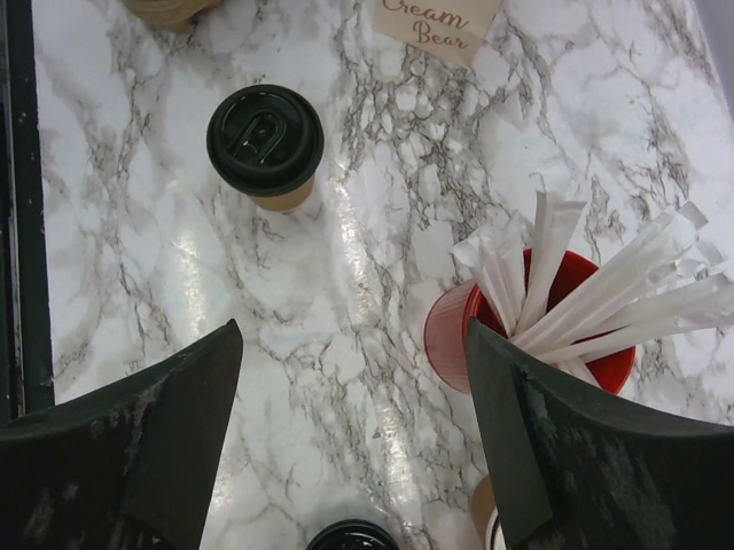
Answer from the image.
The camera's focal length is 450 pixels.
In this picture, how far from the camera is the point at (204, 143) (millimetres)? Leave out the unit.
438
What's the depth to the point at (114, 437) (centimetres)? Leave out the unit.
7.6
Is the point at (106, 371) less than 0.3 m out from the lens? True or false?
False
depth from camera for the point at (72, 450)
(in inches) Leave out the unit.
2.6
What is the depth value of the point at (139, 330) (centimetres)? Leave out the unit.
40.6
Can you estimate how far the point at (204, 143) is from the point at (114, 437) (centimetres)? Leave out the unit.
41.2
